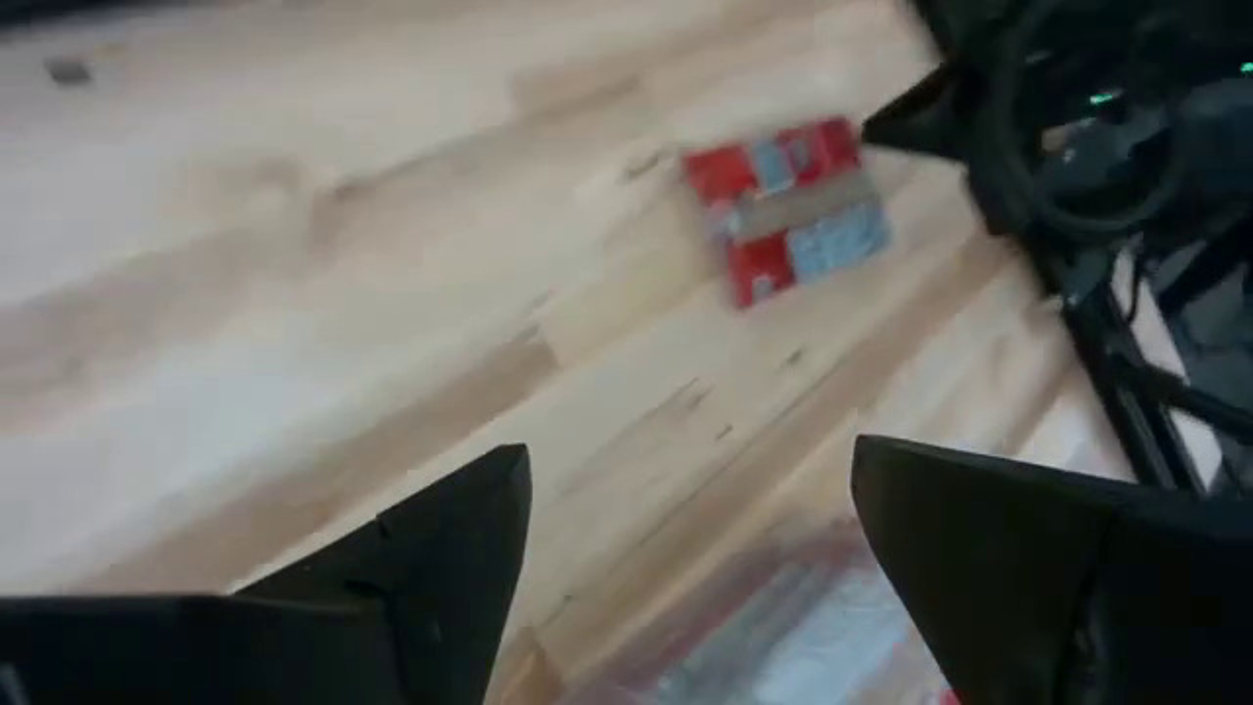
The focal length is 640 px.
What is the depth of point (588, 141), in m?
0.386
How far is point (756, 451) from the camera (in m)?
0.405
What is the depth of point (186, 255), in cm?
27.0
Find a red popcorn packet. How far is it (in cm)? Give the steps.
Location: (786, 188)
Opposite edges: (765, 140), (818, 277)
Span in pixels = √((818 - 765)² + (277 - 140)²) = 147 px
Physical span ≈ 10.7 cm
Depth = focal length × physical span / span in pixels = 640 × 10.7 / 147 = 46.6 cm
